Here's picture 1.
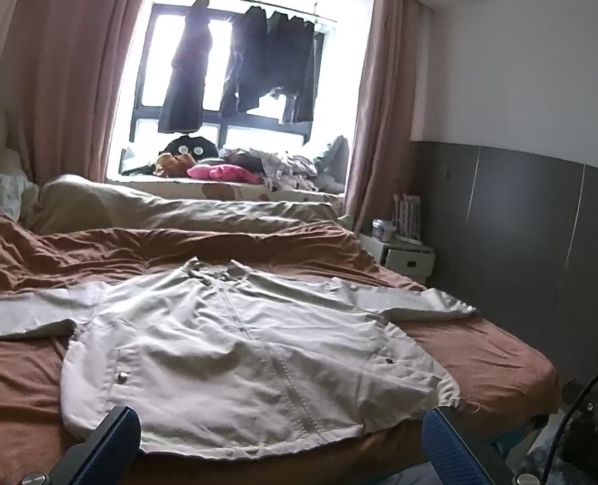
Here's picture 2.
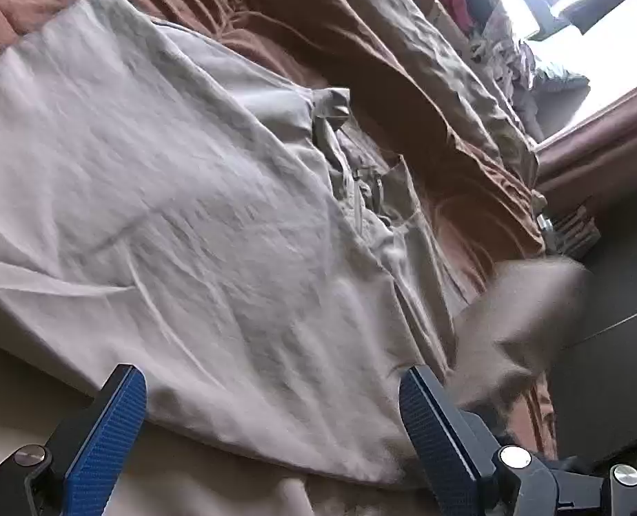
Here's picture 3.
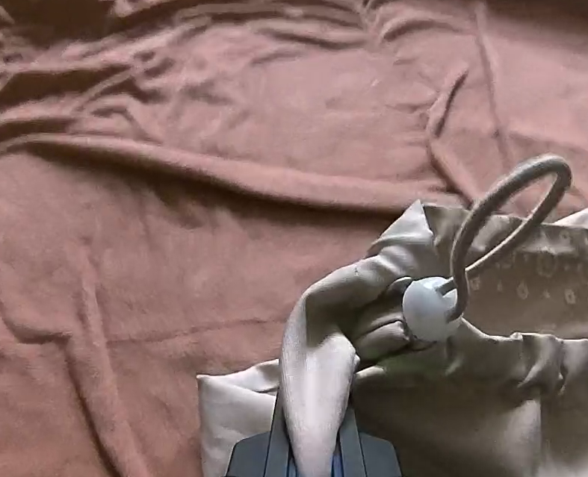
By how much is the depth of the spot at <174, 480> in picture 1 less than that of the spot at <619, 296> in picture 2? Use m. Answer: 1.211 m
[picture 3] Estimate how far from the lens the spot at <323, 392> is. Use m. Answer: 0.099 m
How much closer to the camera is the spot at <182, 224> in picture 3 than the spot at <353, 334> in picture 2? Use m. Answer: 0.053 m
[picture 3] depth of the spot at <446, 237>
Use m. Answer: 0.143 m
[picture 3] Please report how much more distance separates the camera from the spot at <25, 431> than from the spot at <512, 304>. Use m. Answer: 0.038 m
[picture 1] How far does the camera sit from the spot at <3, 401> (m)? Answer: 0.297 m
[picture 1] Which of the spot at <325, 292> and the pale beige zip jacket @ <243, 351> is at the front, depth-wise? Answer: the pale beige zip jacket @ <243, 351>
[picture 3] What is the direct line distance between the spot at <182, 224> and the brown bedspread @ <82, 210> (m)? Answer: 0.072 m
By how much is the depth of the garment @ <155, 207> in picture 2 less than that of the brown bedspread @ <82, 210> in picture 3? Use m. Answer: 0.060 m
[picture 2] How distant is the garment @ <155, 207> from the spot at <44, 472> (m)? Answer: 0.173 m
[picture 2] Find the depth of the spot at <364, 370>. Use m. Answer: 0.307 m
